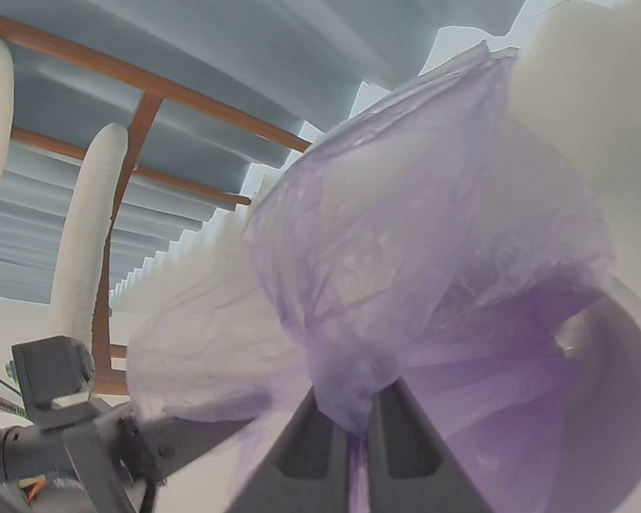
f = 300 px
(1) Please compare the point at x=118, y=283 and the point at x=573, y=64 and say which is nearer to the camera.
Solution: the point at x=573, y=64
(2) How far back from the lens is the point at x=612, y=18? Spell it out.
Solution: twenty-three centimetres
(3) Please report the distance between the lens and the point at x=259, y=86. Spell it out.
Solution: forty-five centimetres
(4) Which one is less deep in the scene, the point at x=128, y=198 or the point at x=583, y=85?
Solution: the point at x=583, y=85
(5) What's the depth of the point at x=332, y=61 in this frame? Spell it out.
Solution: forty-seven centimetres
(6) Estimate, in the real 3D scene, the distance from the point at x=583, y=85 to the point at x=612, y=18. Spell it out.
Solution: fourteen centimetres
